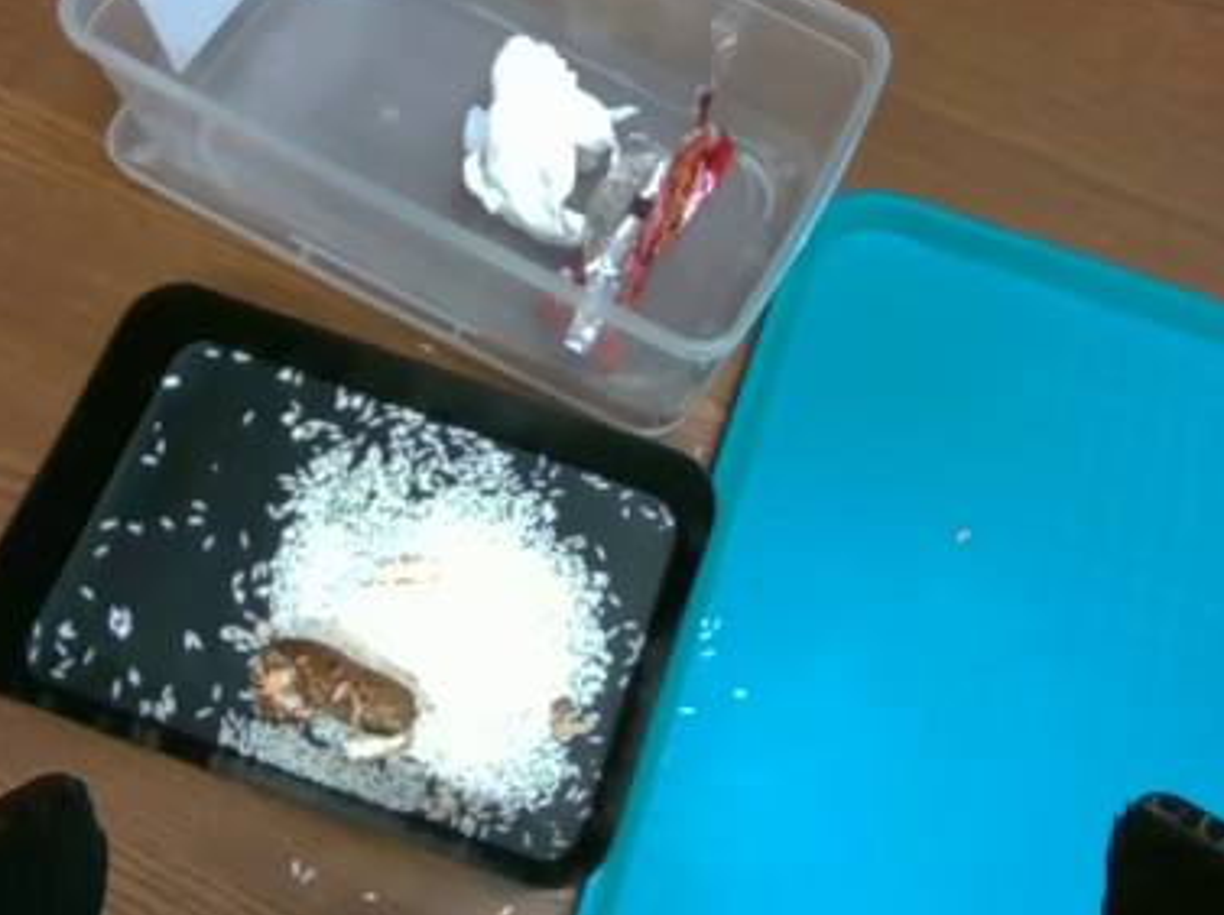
Which side of the image centre is crowded by the teal tray seen at [1030, 611], left or right?
Answer:
right
Mirror this picture across its vertical midline: is the teal tray seen at [1030, 611] now right or left of centre?
Answer:
left
